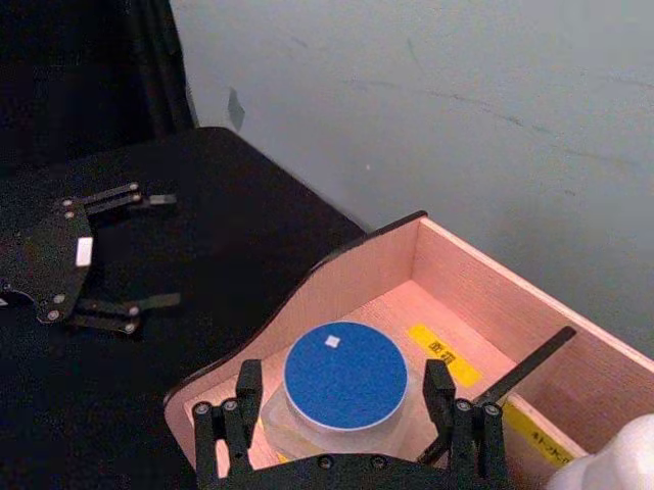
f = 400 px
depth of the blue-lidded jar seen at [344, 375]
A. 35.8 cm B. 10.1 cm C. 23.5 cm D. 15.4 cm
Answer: D
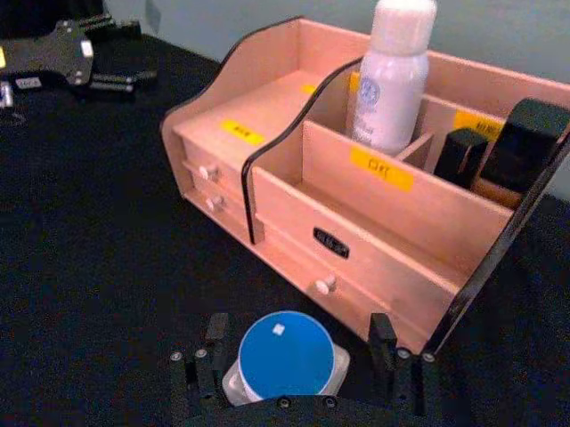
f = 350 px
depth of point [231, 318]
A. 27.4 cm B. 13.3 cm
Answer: A
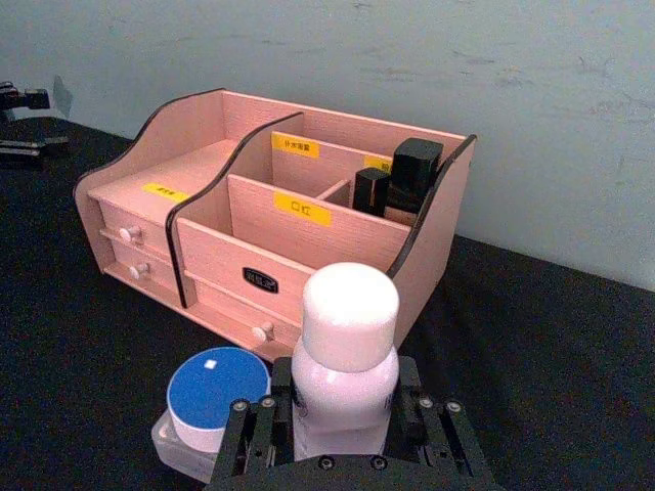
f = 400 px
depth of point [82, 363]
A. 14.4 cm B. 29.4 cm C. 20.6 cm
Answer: B
